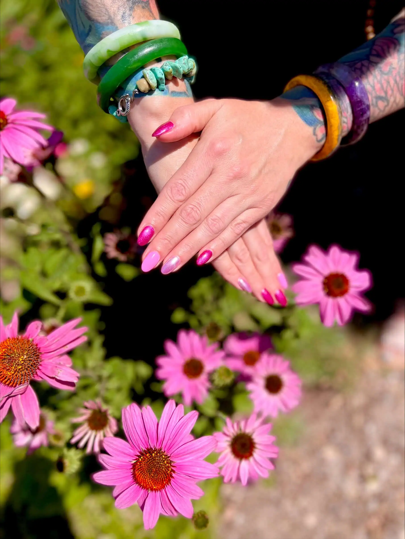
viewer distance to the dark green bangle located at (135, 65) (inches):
18.3
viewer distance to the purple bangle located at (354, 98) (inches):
20.4
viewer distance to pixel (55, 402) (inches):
22.7
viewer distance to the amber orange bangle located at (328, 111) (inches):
20.0
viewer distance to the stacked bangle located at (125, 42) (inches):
18.4
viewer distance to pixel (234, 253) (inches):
20.6
